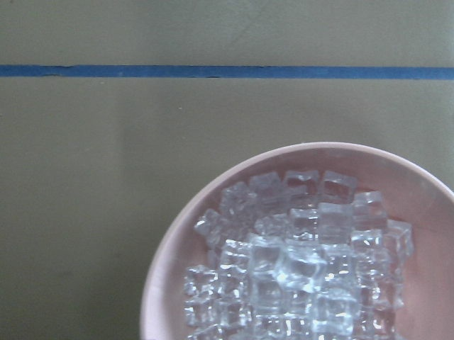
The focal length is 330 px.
Question: Would the ice seen at (338, 187) go between two walls 0.013 metres apart? (Y/N)
Answer: N

Question: Need depth of the ice seen at (338, 187) from the camera. Roughly is fine.
Answer: Roughly 0.23 metres

